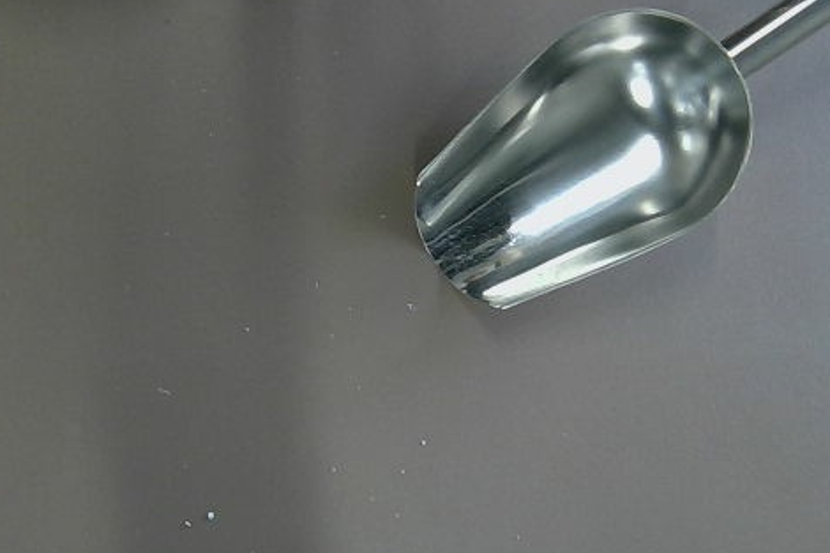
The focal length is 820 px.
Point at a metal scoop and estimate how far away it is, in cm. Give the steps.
Location: (615, 142)
Endpoints: (609, 14), (744, 159)
Size in pixels = √((744 − 609)² + (159 − 14)²) = 198 px
Real size ≈ 8.1 cm
Distance from the camera = focal length × real size ÷ size in pixels = 820 × 8.1 ÷ 198 = 33.5 cm
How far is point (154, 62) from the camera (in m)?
0.37
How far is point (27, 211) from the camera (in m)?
0.37
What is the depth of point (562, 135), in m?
0.35
